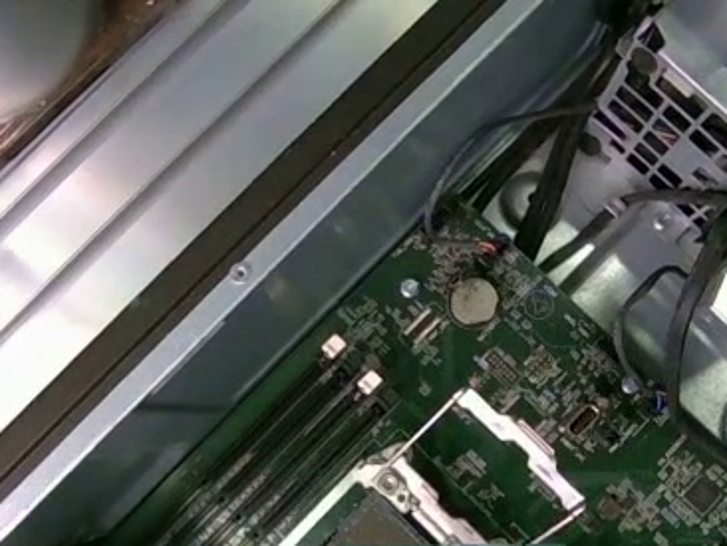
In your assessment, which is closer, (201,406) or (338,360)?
(201,406)

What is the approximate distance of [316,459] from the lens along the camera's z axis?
32.5 cm

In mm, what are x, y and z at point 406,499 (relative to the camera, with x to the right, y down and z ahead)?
(18, 93, 315)

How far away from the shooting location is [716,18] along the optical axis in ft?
0.86

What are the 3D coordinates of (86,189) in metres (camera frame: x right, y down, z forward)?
(-0.131, -0.039, 0.379)

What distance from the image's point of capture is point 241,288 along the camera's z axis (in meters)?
0.19

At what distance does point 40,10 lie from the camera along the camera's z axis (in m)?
0.35

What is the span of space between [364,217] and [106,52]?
0.19 metres

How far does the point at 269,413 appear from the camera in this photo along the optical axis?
1.070 feet

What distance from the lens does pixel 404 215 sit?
30.9cm

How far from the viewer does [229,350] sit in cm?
26.1

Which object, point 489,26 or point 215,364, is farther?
point 215,364

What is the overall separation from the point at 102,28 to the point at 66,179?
0.07 metres

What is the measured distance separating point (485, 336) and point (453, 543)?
86 mm

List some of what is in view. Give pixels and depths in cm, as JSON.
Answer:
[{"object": "cpu cover", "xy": [537, 455], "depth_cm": 31.7}]

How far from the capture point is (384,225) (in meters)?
0.30

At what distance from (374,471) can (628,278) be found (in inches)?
5.50

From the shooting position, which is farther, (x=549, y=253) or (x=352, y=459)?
(x=549, y=253)
